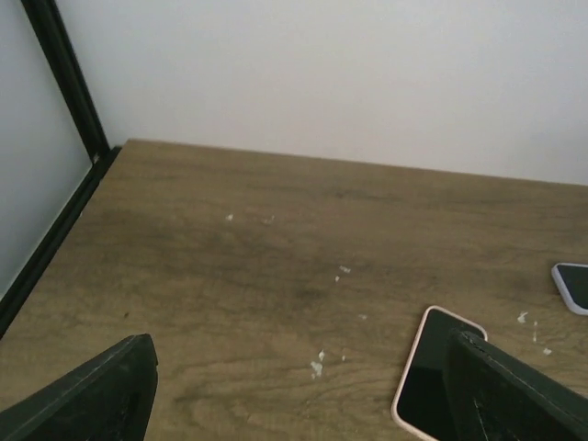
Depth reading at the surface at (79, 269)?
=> Around 454 mm.
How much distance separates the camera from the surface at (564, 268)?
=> Around 502 mm.
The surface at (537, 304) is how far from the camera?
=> Around 473 mm.
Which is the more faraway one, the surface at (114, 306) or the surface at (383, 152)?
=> The surface at (383, 152).
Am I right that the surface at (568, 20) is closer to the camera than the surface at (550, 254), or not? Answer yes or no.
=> Yes.
